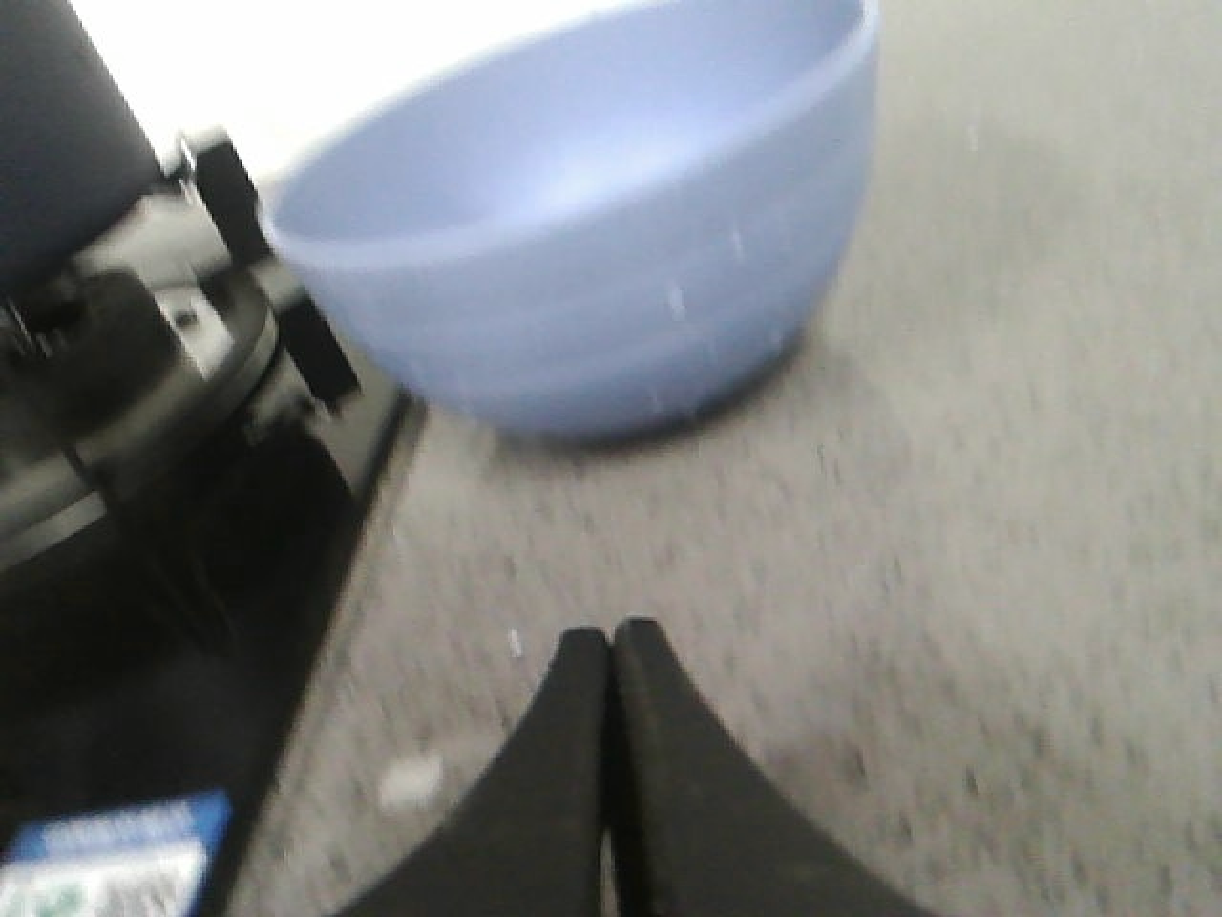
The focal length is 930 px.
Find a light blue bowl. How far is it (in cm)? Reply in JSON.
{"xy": [548, 253], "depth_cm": 16.5}
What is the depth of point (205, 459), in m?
0.294
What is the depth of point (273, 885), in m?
0.162
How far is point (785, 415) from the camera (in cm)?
22.6
